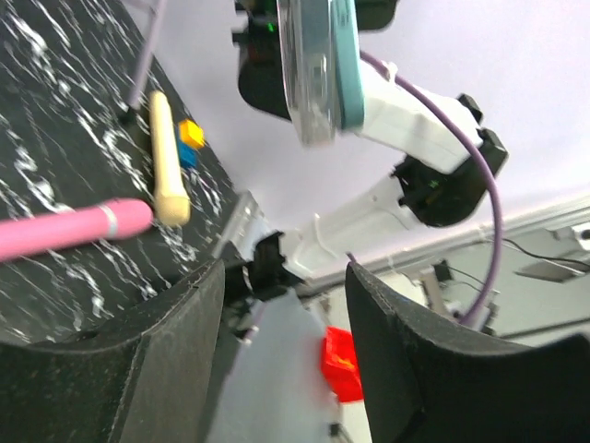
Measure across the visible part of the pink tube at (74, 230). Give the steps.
Real size ≈ 3.5 cm
Edge pixels: (71, 210), (77, 245)
Size in pixels = √((77 - 71)² + (245 - 210)²) = 36 px
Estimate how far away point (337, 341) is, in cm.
94.4
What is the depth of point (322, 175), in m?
0.80
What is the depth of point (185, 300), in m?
0.10
